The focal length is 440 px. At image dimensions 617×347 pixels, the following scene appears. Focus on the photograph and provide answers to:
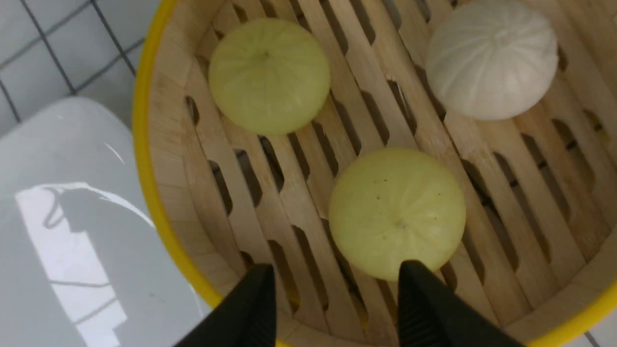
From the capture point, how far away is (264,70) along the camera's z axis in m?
0.191

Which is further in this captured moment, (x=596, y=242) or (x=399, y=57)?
(x=399, y=57)

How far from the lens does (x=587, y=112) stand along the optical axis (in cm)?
19.7

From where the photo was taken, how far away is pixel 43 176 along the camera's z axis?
27.6 cm

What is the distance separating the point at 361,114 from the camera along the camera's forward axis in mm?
220

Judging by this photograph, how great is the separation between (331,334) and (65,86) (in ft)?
0.760

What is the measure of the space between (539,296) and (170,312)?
7.29 inches

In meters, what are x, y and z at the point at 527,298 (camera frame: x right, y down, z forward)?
(0.093, 0.053, 0.187)

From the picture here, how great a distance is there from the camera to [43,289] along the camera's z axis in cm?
26.4

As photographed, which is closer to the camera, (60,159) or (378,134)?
(378,134)

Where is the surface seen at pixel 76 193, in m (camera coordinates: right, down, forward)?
(-0.139, 0.012, 0.270)

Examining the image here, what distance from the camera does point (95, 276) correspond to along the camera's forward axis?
0.849 ft

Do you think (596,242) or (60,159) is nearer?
(596,242)

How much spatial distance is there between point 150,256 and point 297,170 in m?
0.102

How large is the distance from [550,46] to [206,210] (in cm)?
16.5

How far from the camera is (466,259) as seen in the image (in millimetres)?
199

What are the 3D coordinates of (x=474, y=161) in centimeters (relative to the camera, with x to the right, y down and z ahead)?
(7.7, -0.5, 20.5)

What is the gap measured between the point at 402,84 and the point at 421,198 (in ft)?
0.224

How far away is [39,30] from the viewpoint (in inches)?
12.05

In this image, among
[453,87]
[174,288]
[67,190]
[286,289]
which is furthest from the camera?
[67,190]

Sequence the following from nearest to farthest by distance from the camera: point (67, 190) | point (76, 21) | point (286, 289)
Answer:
point (286, 289) < point (67, 190) < point (76, 21)

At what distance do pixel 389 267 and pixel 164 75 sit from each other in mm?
136

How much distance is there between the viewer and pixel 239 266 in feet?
0.694
